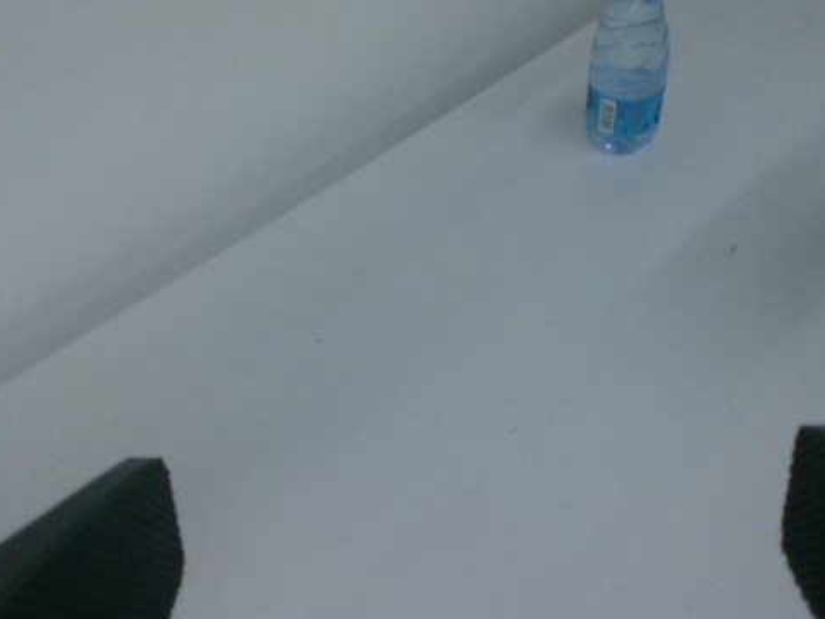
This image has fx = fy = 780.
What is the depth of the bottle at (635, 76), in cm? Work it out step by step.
Physical size ≈ 6.2 cm
Endpoints: (591, 73), (666, 79)
Size in pixels = sqrt((666 - 591)^2 + (79 - 73)^2) = 75 px
Distance = focal length * physical size / size in pixels = 780 * 6.2 / 75 = 64.5 cm
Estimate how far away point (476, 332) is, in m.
0.581
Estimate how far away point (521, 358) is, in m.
0.562
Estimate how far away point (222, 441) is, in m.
0.545
